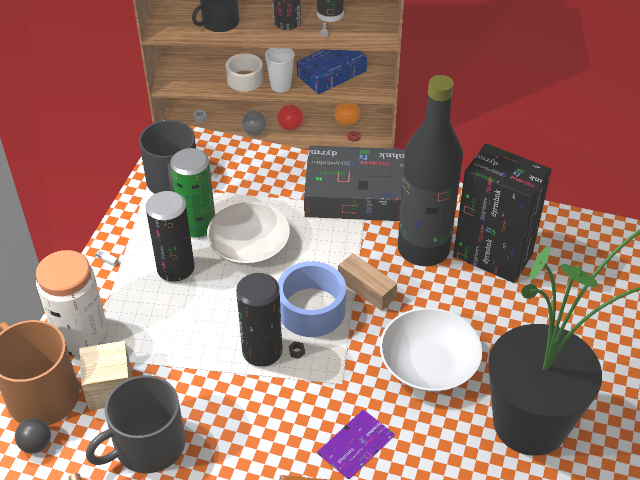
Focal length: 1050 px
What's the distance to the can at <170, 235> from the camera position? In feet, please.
4.5 ft
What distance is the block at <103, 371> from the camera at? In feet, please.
4.2 ft
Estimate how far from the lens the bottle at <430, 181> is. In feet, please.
4.5 ft
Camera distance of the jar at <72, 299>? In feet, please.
4.2 ft
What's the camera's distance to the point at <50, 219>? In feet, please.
8.4 ft
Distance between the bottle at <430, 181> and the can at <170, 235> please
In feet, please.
1.1 ft
